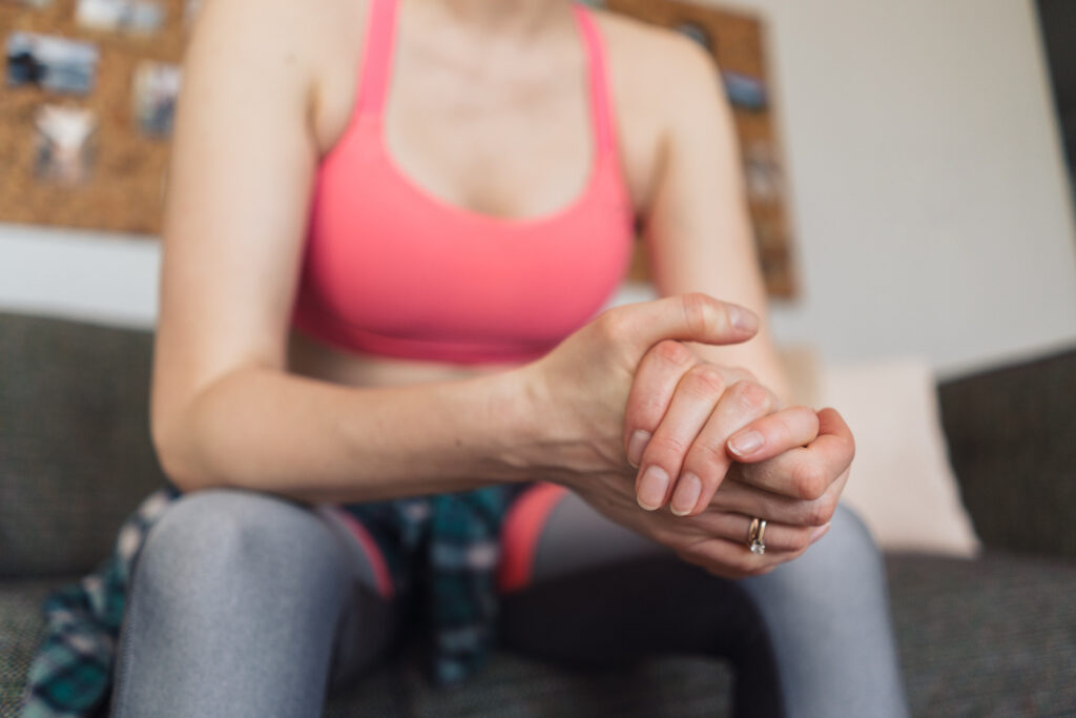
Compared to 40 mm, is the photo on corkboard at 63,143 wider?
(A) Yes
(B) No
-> (A)
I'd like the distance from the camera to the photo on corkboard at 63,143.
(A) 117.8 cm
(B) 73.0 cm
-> (A)
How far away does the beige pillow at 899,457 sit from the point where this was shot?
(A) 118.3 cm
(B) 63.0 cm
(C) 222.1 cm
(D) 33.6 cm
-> (A)
